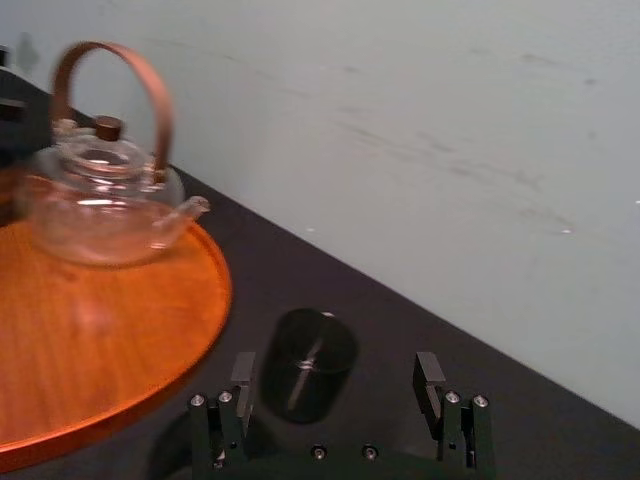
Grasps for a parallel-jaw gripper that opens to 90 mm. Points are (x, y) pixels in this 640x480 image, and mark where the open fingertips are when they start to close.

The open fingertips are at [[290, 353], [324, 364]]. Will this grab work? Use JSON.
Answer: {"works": false, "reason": "too_narrow"}

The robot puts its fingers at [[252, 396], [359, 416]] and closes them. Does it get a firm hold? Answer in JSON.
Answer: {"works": false, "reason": "slips"}

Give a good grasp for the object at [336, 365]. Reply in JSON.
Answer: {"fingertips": [[255, 342], [357, 389]]}

